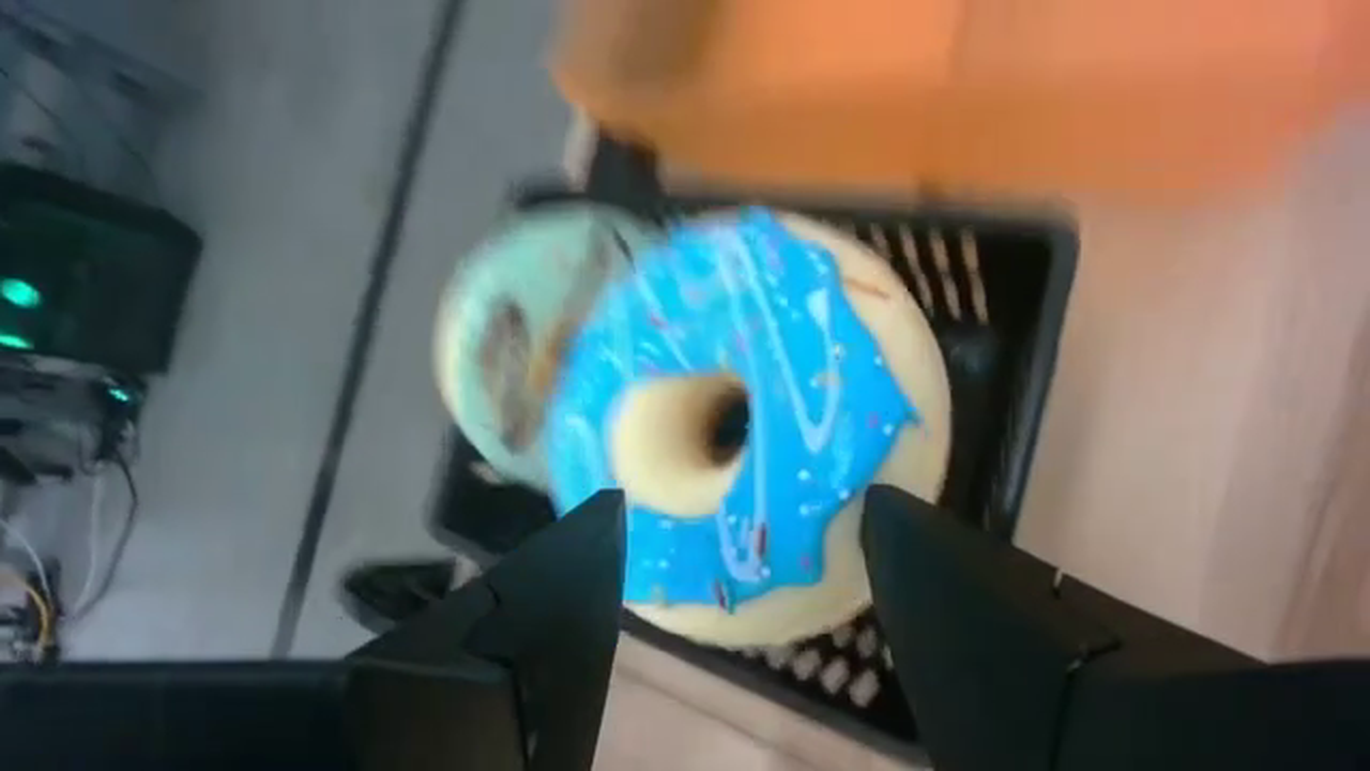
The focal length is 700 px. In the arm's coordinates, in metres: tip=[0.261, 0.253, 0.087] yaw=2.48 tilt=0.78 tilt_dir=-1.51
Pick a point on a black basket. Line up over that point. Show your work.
Black basket: pixel (981, 266)
Spot straight below the gripper: (789, 515)
Gap right in the image: about 0.027 m
Gap up in the image: about 0.055 m
Image right, in the arm's axes = (cos(yaw), sin(yaw)) = (cos(2.48), sin(2.48)) = (-0.789, 0.614)
Image up, in the arm's axes = (-sin(yaw), cos(yaw)) = (-0.614, -0.789)
Move = gap right * image right + gap up * image up = 0.027 * (-0.789, 0.614) + 0.055 * (-0.614, -0.789) = (-0.055, -0.027) m
Target = tip + move = (0.261, 0.253) + (-0.055, -0.027) = (0.206, 0.226) m
Distance to move = sqrt((-0.055)^2 + (-0.027)^2) = 0.061 m
Lined up before the move (within 0.02 m)? 0.061 >= 0.02, so no
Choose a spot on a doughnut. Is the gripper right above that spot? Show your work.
Doughnut: pixel (525, 285)
Spot straight below the gripper: (789, 515)
Gap right in the image: about -0.077 m
Gap up in the image: about 0.060 m
Image right, in the arm's axes = (cos(yaw), sin(yaw)) = (cos(2.48), sin(2.48)) = (-0.789, 0.614)
Image up, in the arm's axes = (-sin(yaw), cos(yaw)) = (-0.614, -0.789)
Move = gap right * image right + gap up * image up = -0.077 * (-0.789, 0.614) + 0.060 * (-0.614, -0.789) = (0.024, -0.095) m
Target = tip + move = (0.261, 0.253) + (0.024, -0.095) = (0.285, 0.158) m
Distance to move = sqrt(0.024^2 + (-0.095)^2) = 0.098 m
Lined up (within 0.02 m)? 0.098 >= 0.02, so no
